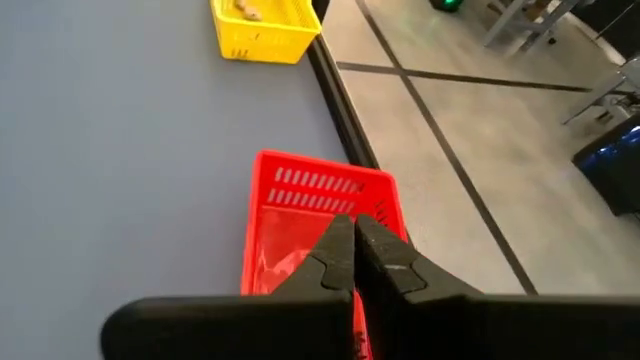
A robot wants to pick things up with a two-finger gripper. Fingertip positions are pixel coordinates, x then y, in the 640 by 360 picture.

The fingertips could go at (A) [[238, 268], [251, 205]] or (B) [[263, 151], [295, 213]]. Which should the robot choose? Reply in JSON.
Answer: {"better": "B", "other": "too_narrow"}

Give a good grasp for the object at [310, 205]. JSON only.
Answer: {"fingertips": [[208, 232], [279, 237]]}

